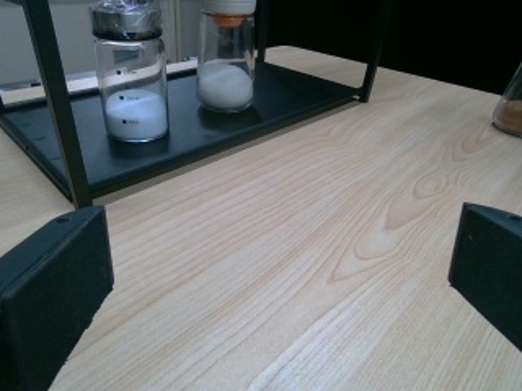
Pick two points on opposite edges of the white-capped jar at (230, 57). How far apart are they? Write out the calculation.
True size ≈ 6.4 cm
Endpoints: (199, 57), (253, 57)
Size in pixels = 253 - 199 = 54 px
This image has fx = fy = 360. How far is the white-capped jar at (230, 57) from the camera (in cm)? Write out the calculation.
Distance from the camera = focal length * true size / size in pixels = 360 * 6.4 / 54 = 42.7 cm
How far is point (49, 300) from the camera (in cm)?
6.6
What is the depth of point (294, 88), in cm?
55.1
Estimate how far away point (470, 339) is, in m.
0.21
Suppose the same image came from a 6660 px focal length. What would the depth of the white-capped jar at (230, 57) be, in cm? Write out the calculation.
Distance from the camera = focal length * true size / size in pixels = 6660 * 6.4 / 54 = 789.3 cm
